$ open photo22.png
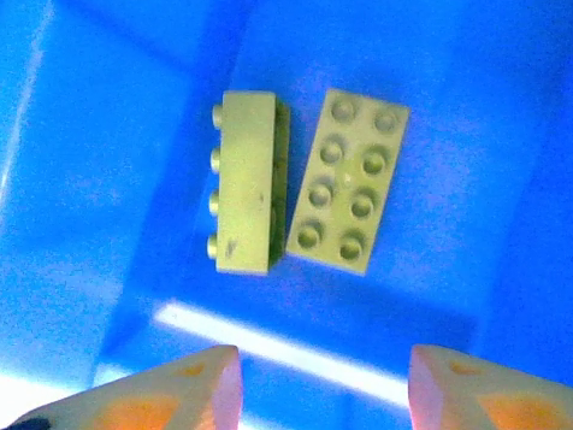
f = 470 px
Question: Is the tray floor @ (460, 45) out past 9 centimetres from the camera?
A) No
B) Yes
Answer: B

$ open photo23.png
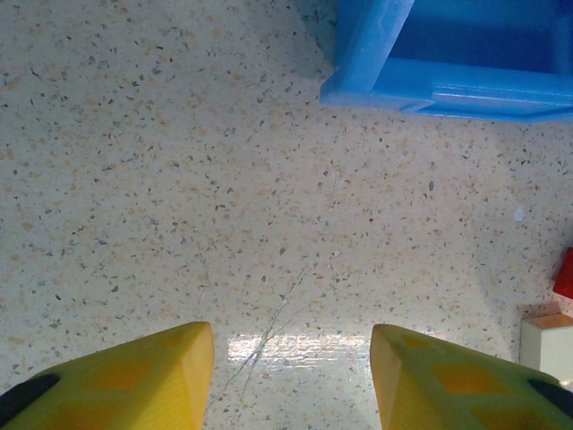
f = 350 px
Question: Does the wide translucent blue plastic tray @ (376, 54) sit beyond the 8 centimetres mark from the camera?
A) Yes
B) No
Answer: A

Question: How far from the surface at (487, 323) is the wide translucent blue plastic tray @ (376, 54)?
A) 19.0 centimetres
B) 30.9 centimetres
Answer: A

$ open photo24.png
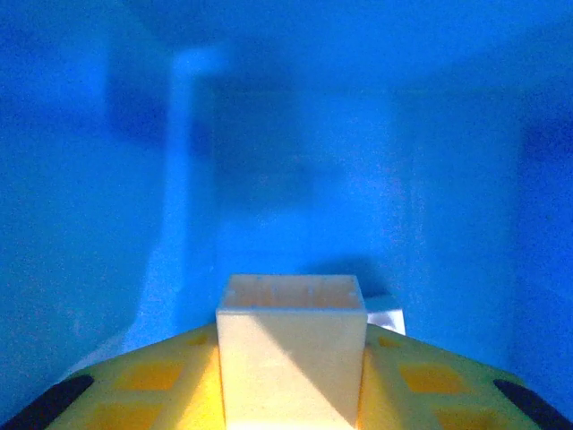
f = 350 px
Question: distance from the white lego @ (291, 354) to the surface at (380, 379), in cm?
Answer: 2.0 centimetres

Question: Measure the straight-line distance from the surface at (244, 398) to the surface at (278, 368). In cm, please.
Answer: 1.2 centimetres

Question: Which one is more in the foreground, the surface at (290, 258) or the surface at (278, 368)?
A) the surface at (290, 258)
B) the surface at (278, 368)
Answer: B

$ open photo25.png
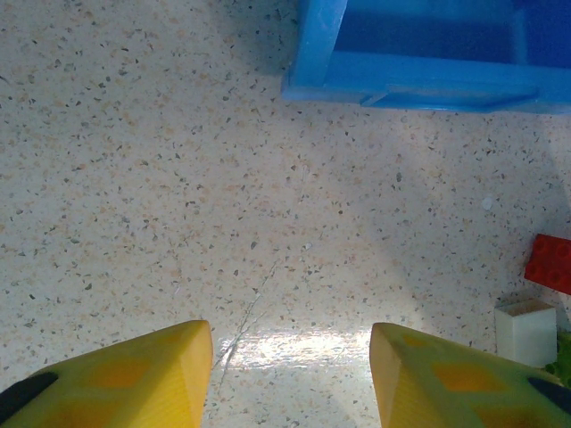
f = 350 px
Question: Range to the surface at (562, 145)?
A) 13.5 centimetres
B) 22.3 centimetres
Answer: B

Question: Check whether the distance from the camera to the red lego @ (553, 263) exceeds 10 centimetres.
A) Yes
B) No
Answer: A

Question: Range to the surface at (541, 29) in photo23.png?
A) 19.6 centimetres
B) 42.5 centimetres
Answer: A

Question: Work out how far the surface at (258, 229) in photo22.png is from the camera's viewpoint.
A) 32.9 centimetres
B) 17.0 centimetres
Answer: B

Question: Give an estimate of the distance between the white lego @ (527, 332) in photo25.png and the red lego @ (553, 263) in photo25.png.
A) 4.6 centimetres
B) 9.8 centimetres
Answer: A

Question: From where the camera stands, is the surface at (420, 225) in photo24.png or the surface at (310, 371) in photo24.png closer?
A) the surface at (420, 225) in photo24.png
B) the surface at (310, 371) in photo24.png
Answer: B

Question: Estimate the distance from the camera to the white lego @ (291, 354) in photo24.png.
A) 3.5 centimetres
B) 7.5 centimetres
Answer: B

